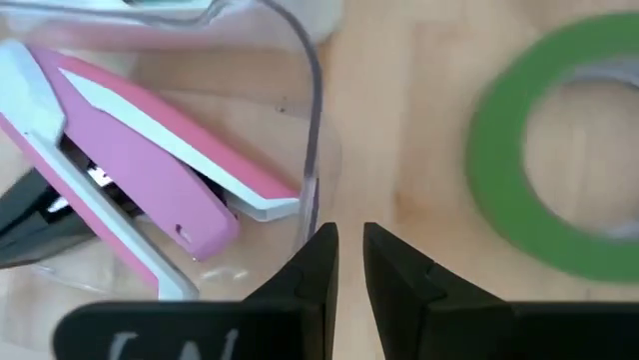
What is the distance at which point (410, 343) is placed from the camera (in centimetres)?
6.6

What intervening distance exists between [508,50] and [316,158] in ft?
0.430

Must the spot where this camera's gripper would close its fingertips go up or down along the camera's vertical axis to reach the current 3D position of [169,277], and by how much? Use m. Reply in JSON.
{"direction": "down", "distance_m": 0.032}

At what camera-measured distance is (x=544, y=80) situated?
169 millimetres

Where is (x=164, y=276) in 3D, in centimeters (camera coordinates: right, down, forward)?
(-8.5, 5.0, 17.4)

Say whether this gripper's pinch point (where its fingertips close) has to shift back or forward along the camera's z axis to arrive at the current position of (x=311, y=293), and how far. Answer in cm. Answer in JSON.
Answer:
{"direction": "back", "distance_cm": 4.8}

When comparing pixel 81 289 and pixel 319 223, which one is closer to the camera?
pixel 319 223

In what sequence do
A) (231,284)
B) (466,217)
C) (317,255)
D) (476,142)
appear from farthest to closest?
(231,284), (466,217), (476,142), (317,255)

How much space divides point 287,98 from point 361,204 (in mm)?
83

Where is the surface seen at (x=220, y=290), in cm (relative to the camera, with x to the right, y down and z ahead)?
(-7.0, 7.3, 22.1)

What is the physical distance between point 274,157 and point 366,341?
131 millimetres

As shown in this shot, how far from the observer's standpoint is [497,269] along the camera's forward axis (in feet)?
0.626

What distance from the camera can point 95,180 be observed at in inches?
7.13

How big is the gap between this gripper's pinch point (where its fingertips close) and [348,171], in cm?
9.9

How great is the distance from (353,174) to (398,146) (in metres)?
0.033

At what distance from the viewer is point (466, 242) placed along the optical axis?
7.62 inches

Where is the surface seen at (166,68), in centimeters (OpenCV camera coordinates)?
(-10.8, -7.9, 22.2)

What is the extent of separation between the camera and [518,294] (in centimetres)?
18.9

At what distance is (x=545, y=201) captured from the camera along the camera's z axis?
0.185m

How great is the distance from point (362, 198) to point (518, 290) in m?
0.106

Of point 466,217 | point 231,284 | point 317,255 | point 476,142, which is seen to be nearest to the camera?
point 317,255

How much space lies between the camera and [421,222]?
0.198 meters

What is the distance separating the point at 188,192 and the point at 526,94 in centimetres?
19.1

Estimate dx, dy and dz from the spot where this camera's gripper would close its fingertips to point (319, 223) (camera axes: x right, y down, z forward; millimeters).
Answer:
(-12, 7, 98)

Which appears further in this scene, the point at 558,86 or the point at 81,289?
the point at 81,289

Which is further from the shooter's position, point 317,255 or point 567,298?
point 567,298

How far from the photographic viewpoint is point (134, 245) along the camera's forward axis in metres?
0.174
